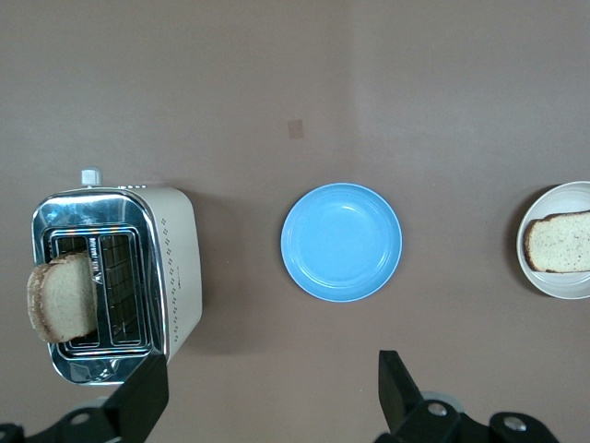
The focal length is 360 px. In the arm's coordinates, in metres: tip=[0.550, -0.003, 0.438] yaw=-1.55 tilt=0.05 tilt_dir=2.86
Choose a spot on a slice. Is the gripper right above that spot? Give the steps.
Slice: pixel (60, 286)
Where the gripper would land: (295, 228)
Offset right in the image ≈ -0.268 m
Offset up in the image ≈ -0.036 m
Image right, in the arm's axes = (cos(yaw), sin(yaw)) = (cos(-1.55), sin(-1.55)) = (0.021, -1.000)
Image up, in the arm's axes = (-sin(yaw), cos(yaw)) = (1.000, 0.021)
Move = offset right × image right + offset up × image up = -0.268 × (0.021, -1.000) + (-0.036) × (1.000, 0.021) = (-0.042, 0.267) m
Goal = tip + move = (0.550, -0.003) + (-0.042, 0.267) = (0.508, 0.264) m
Distance to move = √((-0.042)² + 0.267²) = 0.270 m
Lined up (within 0.02 m)? 0.270 ≥ 0.02, so no
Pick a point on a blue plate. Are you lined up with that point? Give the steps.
Blue plate: pixel (341, 237)
Where the gripper would land: (295, 228)
Offset right in the image ≈ 0.078 m
Offset up in the image ≈ -0.018 m
Image right, in the arm's axes = (cos(yaw), sin(yaw)) = (cos(-1.55), sin(-1.55)) = (0.021, -1.000)
Image up, in the arm's axes = (-sin(yaw), cos(yaw)) = (1.000, 0.021)
Move = offset right × image right + offset up × image up = 0.078 × (0.021, -1.000) + (-0.018) × (1.000, 0.021) = (-0.016, -0.078) m
Goal = tip + move = (0.550, -0.003) + (-0.016, -0.078) = (0.534, -0.081) m
Distance to move = √((-0.016)² + (-0.078)²) = 0.080 m
Lined up (within 0.02 m)? 0.080 ≥ 0.02, so no
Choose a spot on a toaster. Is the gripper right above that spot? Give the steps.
Toaster: pixel (135, 231)
Where the gripper would land: (295, 228)
Offset right in the image ≈ -0.187 m
Offset up in the image ≈ 0.023 m
Image right, in the arm's axes = (cos(yaw), sin(yaw)) = (cos(-1.55), sin(-1.55)) = (0.021, -1.000)
Image up, in the arm's axes = (-sin(yaw), cos(yaw)) = (1.000, 0.021)
Move = offset right × image right + offset up × image up = -0.187 × (0.021, -1.000) + 0.023 × (1.000, 0.021) = (0.019, 0.187) m
Goal = tip + move = (0.550, -0.003) + (0.019, 0.187) = (0.569, 0.184) m
Distance to move = √(0.019² + 0.187²) = 0.188 m
Lined up (within 0.02 m)? 0.188 ≥ 0.02, so no
